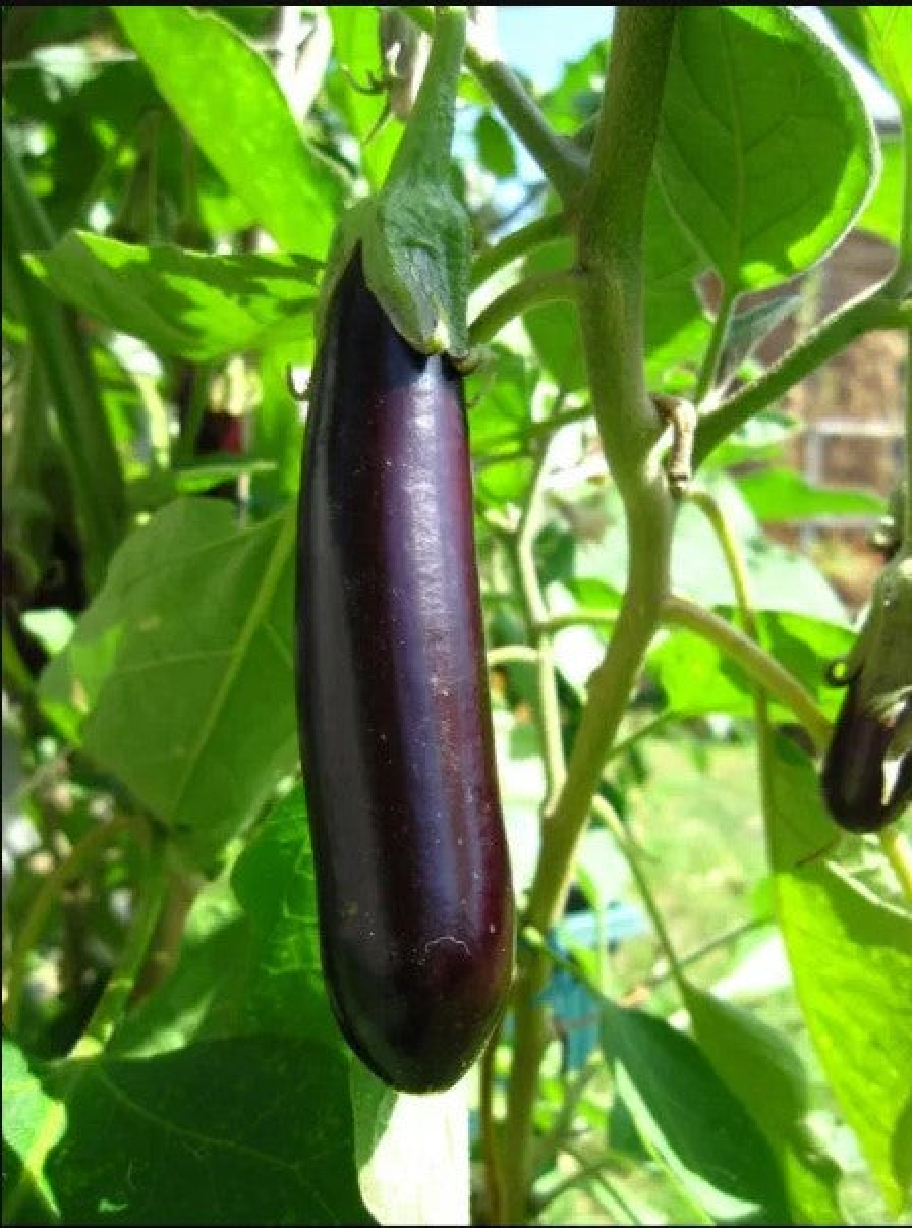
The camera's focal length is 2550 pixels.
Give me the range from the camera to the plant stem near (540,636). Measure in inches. Its depth is about 33.1in.
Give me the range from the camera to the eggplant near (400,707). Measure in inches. Its depth is about 22.4in.
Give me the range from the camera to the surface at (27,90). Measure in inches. Its depth is about 43.7in.
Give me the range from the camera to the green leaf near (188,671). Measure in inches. Its depth is about 32.2in.
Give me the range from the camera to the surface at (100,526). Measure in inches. Its depth is about 35.7in.
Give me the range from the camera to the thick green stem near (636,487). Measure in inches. Its depth is about 26.1in.
